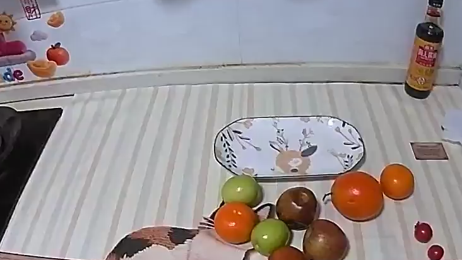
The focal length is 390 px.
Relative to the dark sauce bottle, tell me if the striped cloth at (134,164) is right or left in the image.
left
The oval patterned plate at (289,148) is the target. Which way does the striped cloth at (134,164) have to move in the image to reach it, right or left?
right
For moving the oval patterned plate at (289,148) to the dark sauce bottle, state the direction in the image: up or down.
up
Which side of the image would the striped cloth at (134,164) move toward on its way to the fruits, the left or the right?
right
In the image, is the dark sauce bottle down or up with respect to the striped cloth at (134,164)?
up
